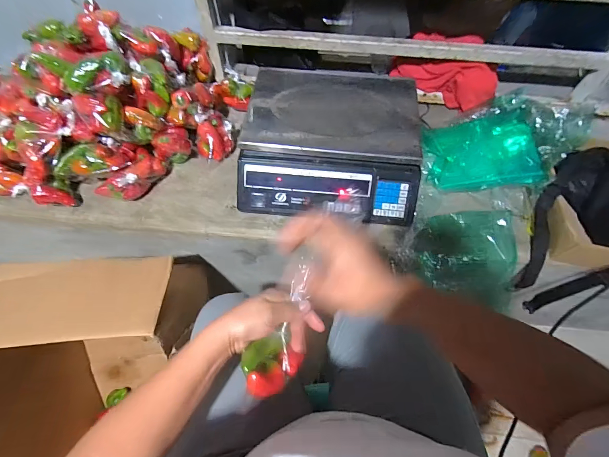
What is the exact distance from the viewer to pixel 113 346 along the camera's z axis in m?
0.769

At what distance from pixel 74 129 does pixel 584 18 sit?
5.287ft

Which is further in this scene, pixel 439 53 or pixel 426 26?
pixel 426 26

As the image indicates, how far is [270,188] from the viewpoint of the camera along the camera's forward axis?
0.572 metres

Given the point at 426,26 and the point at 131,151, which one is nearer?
the point at 131,151

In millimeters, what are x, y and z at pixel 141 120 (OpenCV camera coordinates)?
(-321, -212, 602)

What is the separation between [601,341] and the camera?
3.036 ft

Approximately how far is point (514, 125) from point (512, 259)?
0.909ft

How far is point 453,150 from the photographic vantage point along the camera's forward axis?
22.95 inches

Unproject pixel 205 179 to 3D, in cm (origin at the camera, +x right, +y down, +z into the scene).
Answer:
(-20.7, -10.2, 63.8)

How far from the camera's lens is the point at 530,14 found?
1.575 metres

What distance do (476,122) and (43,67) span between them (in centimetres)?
79.5

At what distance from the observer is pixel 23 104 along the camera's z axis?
57.7cm

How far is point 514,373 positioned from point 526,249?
38.9 centimetres

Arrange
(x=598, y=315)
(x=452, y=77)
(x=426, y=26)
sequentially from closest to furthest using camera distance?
(x=452, y=77)
(x=598, y=315)
(x=426, y=26)

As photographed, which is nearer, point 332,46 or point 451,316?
point 451,316

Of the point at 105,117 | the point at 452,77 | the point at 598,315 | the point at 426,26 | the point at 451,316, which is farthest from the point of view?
the point at 426,26

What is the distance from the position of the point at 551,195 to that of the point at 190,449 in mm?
699

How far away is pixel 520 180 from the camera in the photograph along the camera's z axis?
599 millimetres

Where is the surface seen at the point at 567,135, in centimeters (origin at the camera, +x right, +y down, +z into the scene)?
(49.3, -17.5, 57.4)

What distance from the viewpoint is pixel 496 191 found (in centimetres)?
61.6

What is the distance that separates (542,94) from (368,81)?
468mm

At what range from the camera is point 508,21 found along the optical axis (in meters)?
1.755
